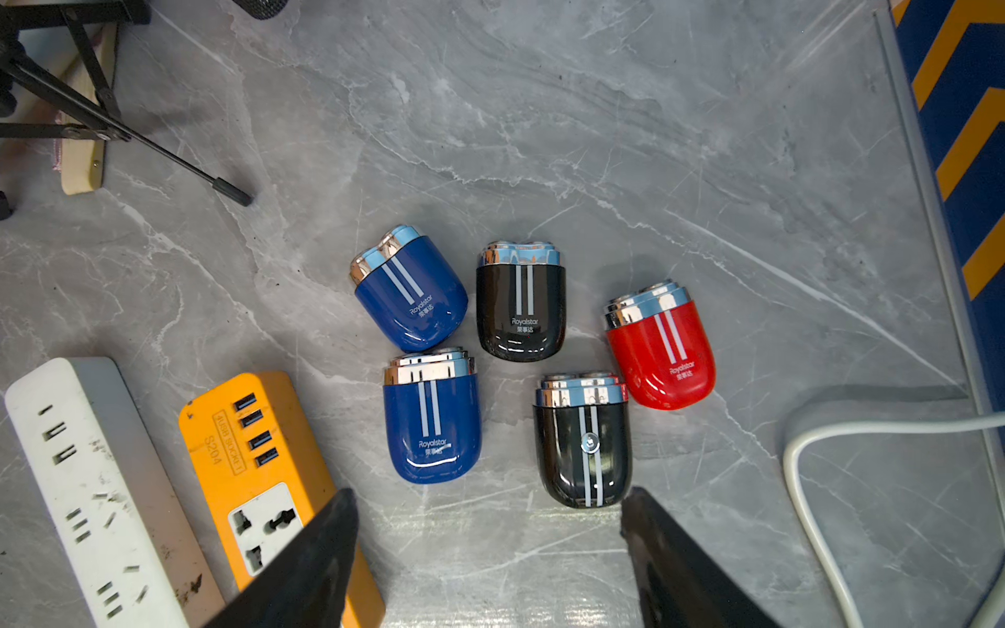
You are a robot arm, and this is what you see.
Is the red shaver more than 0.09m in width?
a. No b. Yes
a. No
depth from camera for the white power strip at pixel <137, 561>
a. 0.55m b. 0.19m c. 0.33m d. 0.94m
b. 0.19m
